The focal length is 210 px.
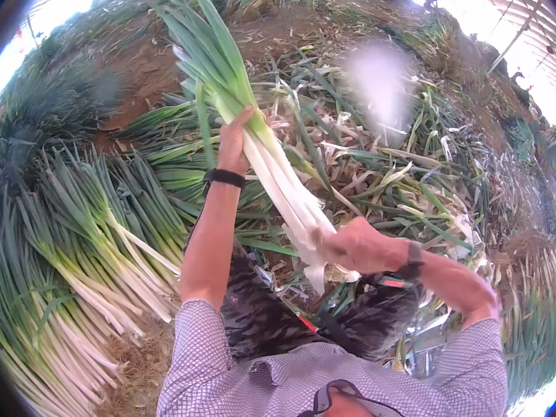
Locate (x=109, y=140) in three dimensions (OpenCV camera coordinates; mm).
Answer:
(-953, -375, 877)

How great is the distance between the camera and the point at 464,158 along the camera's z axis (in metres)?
1.026

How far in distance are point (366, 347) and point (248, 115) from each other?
1.931 ft

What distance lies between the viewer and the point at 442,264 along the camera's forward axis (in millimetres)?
255

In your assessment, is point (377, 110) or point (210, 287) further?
point (377, 110)

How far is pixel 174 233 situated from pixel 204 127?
1.640 feet

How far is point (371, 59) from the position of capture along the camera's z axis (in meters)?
1.421

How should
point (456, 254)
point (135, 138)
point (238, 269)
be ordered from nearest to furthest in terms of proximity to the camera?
point (238, 269), point (456, 254), point (135, 138)

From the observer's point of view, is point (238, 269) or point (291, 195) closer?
point (291, 195)

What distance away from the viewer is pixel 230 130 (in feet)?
1.146

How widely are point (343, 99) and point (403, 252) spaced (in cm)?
110.4

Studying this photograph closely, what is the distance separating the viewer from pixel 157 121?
0.919m

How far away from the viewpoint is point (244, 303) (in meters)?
0.405

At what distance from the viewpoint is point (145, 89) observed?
40.55 inches

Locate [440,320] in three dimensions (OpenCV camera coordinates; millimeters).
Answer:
(523, 371, 471)

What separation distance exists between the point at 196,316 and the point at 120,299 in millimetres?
530

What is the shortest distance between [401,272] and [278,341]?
13.00 inches

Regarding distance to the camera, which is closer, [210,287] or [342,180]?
[210,287]

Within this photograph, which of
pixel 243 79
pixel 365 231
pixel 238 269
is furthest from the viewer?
pixel 238 269

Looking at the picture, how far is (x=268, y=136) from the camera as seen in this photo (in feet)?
1.250

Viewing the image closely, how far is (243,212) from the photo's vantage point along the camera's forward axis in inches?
34.44

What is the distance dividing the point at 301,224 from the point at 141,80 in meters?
1.534

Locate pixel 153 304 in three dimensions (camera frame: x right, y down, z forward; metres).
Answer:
(-0.416, 0.316, 0.570)
